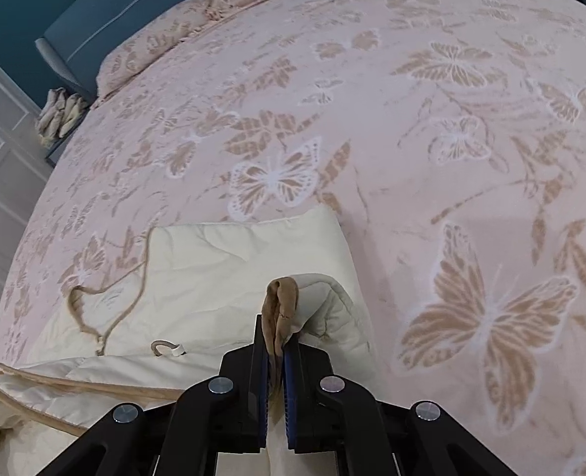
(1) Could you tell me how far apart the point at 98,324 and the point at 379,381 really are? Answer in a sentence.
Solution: The actual distance between the point at 98,324 and the point at 379,381 is close to 29.1 cm.
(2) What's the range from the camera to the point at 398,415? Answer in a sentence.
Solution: In camera coordinates, the point at 398,415 has a depth of 7.1 cm.
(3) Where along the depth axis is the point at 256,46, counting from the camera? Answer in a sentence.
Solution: The range from the camera to the point at 256,46 is 60.1 cm.
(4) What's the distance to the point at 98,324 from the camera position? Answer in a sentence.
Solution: The point at 98,324 is at a depth of 28.1 cm.
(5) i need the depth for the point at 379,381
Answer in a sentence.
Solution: From where the picture was taken, the point at 379,381 is about 16.5 cm away.
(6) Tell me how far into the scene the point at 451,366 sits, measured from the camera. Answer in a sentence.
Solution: The camera sees the point at 451,366 at a depth of 15.5 cm.
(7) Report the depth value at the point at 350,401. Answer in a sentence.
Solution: The camera's distance to the point at 350,401 comes out to 7.0 cm.
